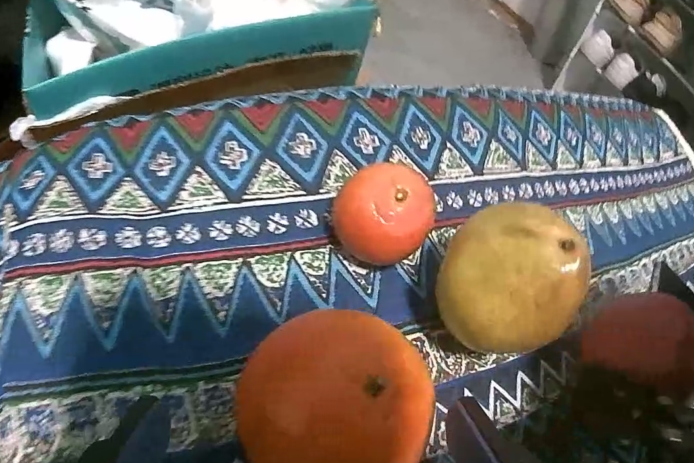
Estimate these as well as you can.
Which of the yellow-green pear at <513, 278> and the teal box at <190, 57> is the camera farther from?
The teal box.
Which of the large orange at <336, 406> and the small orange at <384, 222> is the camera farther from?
The small orange.
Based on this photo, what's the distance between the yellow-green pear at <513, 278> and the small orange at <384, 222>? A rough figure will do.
Roughly 2 inches.
